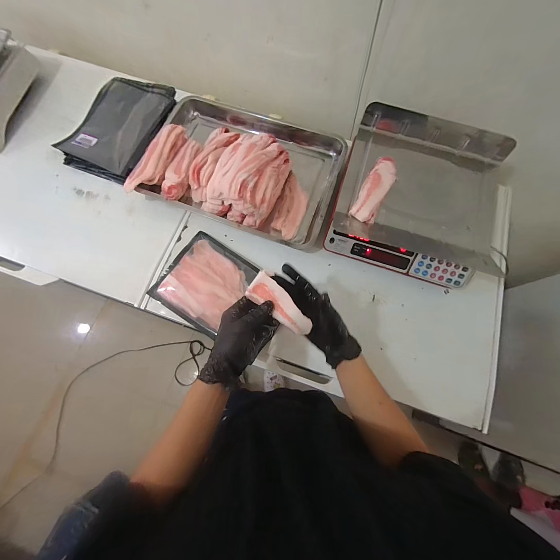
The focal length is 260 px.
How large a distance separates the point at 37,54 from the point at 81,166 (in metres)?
0.38

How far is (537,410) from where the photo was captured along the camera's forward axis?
3.062 feet

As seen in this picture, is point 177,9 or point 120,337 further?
point 120,337

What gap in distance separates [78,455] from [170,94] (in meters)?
1.80

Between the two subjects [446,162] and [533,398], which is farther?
[533,398]

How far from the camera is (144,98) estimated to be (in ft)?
2.48

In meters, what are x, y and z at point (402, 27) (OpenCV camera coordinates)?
(0.265, -0.545, 0.552)

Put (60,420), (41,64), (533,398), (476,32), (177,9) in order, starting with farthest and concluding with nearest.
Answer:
(60,420)
(533,398)
(41,64)
(177,9)
(476,32)

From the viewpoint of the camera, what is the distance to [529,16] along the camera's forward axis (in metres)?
0.47

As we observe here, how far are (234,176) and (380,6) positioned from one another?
0.44 meters

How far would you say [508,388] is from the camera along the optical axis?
106.2 cm

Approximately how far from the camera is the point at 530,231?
1.01m

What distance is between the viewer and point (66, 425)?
54.79 inches

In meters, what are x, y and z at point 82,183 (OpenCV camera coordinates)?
(-0.525, -0.257, 0.680)

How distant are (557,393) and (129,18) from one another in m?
1.80

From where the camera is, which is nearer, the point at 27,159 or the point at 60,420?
the point at 27,159

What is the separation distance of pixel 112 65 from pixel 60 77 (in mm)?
179

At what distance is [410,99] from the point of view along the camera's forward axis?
0.67 m

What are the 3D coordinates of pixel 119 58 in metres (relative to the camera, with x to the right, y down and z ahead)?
(-0.529, -0.728, 0.841)

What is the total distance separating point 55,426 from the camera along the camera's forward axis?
1.37 metres

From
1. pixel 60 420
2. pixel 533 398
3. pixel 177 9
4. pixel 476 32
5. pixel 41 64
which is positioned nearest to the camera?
pixel 476 32

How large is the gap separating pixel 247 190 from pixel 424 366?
0.56 metres

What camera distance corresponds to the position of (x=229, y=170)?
1.866 ft
